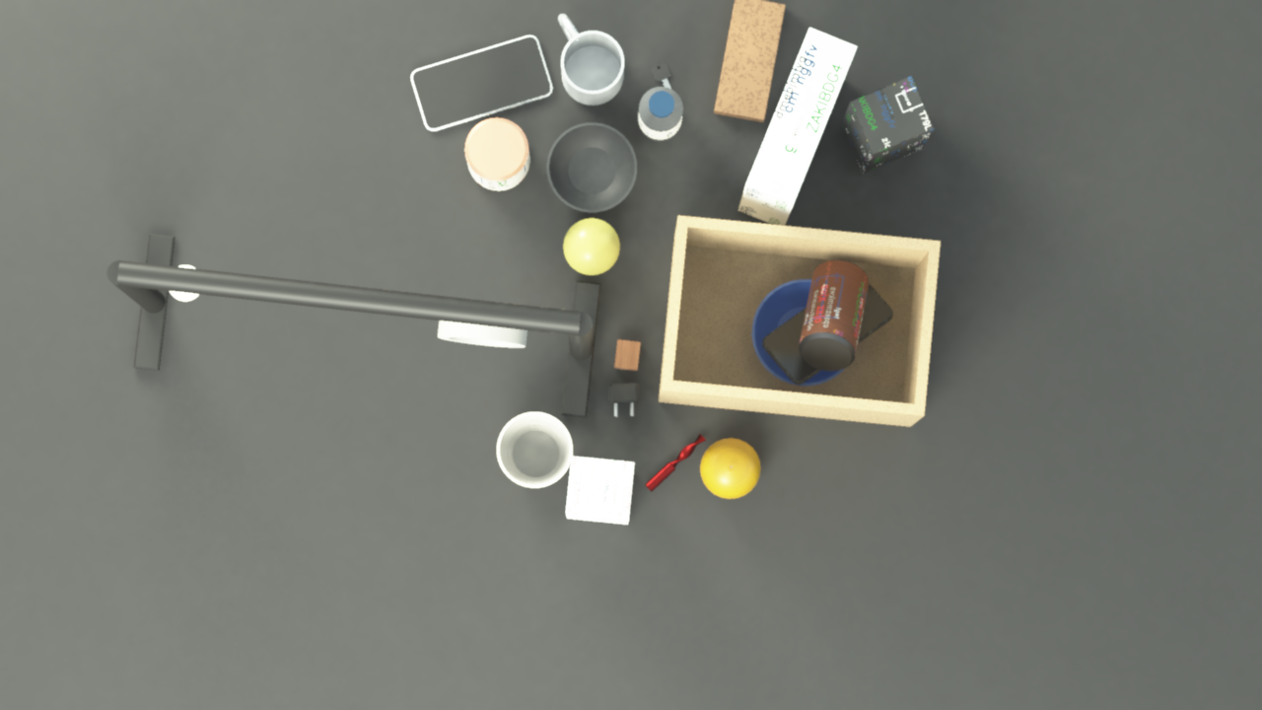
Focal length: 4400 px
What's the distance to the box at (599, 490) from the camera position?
That's 5.0 m.
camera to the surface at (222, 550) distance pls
Approximately 5.2 m.
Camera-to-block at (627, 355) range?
5.2 m from the camera.
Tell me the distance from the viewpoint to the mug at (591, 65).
I'd say 5.2 m.
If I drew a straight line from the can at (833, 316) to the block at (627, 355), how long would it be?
Just about 0.3 m.
